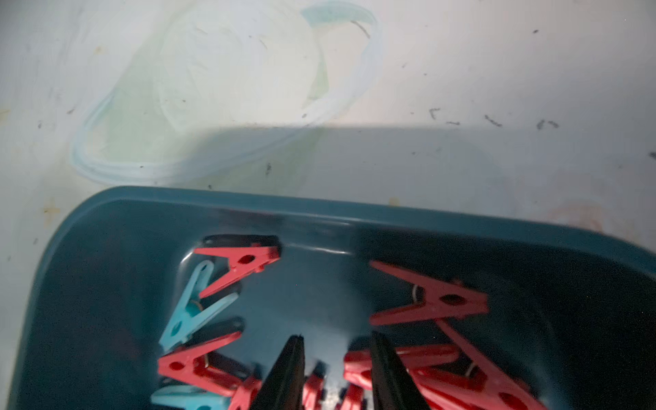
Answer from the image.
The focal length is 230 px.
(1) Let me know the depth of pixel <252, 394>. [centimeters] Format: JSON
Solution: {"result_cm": 13.2}
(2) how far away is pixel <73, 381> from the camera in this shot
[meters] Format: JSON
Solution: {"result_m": 0.117}
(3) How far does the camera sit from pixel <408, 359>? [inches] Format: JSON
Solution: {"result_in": 4.5}
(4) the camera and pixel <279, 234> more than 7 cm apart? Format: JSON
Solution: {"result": true}
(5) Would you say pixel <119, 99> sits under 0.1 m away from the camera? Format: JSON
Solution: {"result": false}
